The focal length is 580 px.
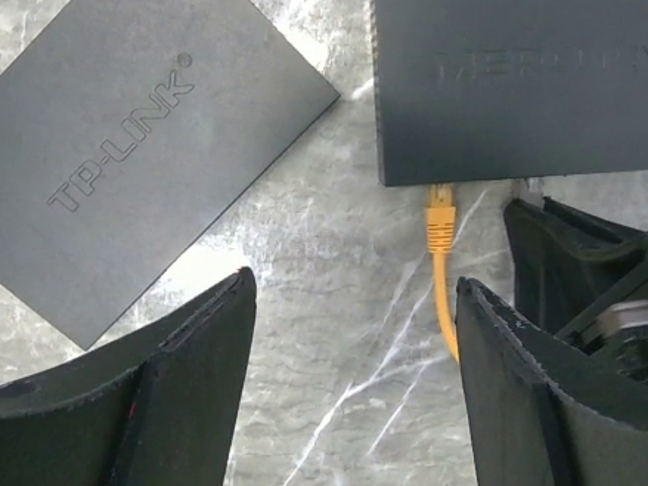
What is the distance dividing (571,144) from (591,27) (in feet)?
0.164

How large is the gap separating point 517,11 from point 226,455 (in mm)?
202

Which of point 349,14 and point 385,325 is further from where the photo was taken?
point 385,325

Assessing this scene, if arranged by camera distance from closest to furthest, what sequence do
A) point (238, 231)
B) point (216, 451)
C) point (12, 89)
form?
point (216, 451) → point (12, 89) → point (238, 231)

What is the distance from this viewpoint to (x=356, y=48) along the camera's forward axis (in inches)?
10.19

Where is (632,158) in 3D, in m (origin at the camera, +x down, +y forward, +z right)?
(-0.038, 0.248, 0.140)

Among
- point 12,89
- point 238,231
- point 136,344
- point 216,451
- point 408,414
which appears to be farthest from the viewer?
point 408,414

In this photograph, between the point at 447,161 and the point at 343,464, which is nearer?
the point at 447,161

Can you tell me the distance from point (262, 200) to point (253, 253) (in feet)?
0.086

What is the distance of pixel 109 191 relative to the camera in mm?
250

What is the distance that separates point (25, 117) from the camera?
9.51 inches

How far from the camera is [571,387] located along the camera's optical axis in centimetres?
7.7

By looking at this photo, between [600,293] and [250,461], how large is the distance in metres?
0.206

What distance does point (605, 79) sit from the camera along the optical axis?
0.783 ft

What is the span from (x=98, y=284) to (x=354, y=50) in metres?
0.153

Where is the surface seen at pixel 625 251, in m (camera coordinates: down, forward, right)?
(0.003, 0.159, 0.087)

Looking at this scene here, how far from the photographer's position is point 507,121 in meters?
0.243

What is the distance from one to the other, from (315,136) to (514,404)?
198mm

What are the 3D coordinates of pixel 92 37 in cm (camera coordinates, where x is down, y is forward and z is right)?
(-8.2, 23.4, -9.2)

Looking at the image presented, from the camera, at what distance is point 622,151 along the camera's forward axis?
0.811 ft

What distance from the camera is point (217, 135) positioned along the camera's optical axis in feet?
0.800

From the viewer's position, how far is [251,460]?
30.9 centimetres

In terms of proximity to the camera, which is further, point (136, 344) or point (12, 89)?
point (12, 89)
